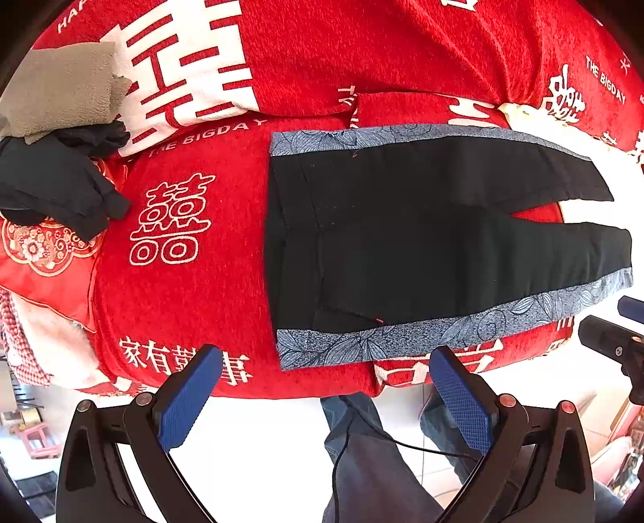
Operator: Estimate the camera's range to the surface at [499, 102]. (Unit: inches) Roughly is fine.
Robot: around 14 inches
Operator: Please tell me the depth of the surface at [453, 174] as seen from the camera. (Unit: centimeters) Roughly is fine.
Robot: around 33 centimeters
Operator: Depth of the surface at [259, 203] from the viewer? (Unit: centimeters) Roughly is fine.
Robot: around 36 centimeters
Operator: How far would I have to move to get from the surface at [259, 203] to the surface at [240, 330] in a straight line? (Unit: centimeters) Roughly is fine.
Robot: around 19 centimeters
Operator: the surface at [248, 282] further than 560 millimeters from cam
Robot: no
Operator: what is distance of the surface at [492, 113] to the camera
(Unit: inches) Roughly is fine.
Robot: around 15 inches
